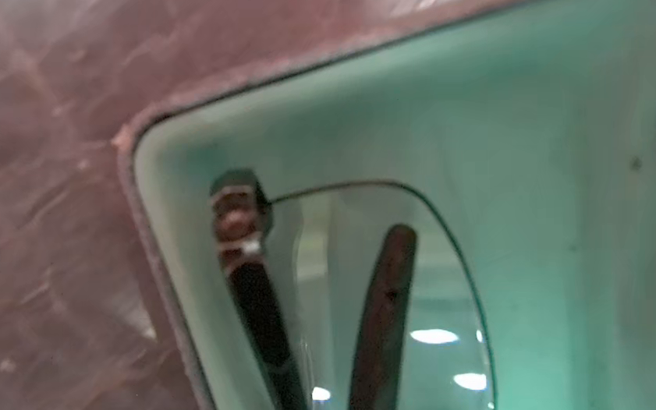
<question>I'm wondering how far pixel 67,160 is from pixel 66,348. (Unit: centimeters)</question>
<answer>That's roughly 2.7 centimeters.</answer>
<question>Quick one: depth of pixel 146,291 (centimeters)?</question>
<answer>Its depth is about 8.2 centimeters.</answer>
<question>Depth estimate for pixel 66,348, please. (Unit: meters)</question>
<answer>It's roughly 0.076 meters from the lens.</answer>
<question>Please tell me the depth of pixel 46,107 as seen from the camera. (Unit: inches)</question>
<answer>Estimated at 2.7 inches.</answer>
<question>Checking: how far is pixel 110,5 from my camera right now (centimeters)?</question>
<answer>Depth: 7.2 centimeters.</answer>
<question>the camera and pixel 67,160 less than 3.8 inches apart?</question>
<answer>yes</answer>
